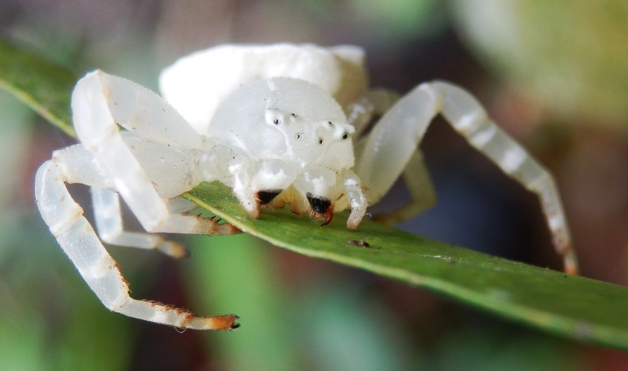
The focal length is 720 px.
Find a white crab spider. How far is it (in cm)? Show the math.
Location: (254, 153)
Opposite edges: (35, 183), (502, 130)
Span in the image = √((502 - 35)² + (183 - 130)²) = 470 px
Actual span ≈ 1.3 cm
Depth = focal length × actual span / span in the image = 720 × 1.3 / 470 = 2.0 cm
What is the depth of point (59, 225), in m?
0.02
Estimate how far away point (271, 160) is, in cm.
1.9
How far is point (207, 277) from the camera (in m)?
0.03
